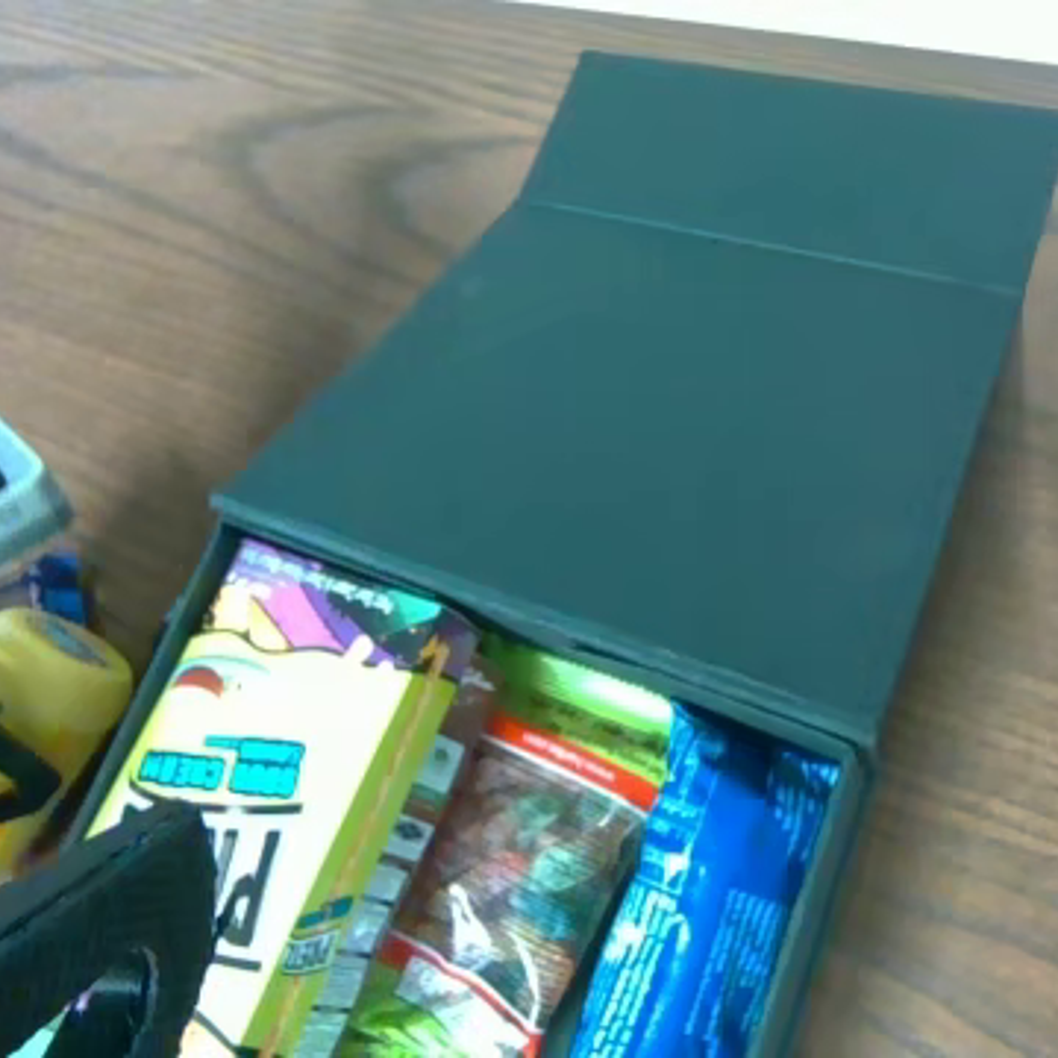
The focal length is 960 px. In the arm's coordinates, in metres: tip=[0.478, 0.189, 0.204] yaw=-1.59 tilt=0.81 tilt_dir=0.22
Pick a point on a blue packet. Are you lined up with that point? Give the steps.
Blue packet: at (733, 827)
Where the gripper would land if lowered vertically: (807, 871)
Offset right in the image ≈ -0.023 m
Offset up in the image ≈ 0.012 m
Image right, in the arm's axes = (cos(yaw), sin(yaw)) = (cos(-1.59), sin(-1.59)) = (-0.019, -1.000)
Image up, in the arm's axes = (-sin(yaw), cos(yaw)) = (1.000, -0.019)
Move = offset right · image right + offset up · image up = -0.023 · (-0.019, -1.000) + 0.012 · (1.000, -0.019) = (0.012, 0.023) m
New position = tip + move = (0.478, 0.189) + (0.012, 0.023) = (0.490, 0.212) m
Length of the move = √(0.012² + 0.023²) = 0.026 m
Lined up (within 0.02 m)? 0.026 ≥ 0.02, so no
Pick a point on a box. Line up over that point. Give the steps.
Box: at (700, 354)
Where the gripper would land if lowered vertically: (807, 871)
Offset right in the image ≈ -0.032 m
Offset up in the image ≈ 0.160 m
Image right, in the arm's axes = (cos(yaw), sin(yaw)) = (cos(-1.59), sin(-1.59)) = (-0.019, -1.000)
Image up, in the arm's axes = (-sin(yaw), cos(yaw)) = (1.000, -0.019)
Move = offset right · image right + offset up · image up = -0.032 · (-0.019, -1.000) + 0.160 · (1.000, -0.019) = (0.161, 0.029) m
New position = tip + move = (0.478, 0.189) + (0.161, 0.029) = (0.639, 0.218) m
Length of the move = √(0.161² + 0.029²) = 0.164 m
Already lined up (within 0.02 m)? 0.164 ≥ 0.02, so no
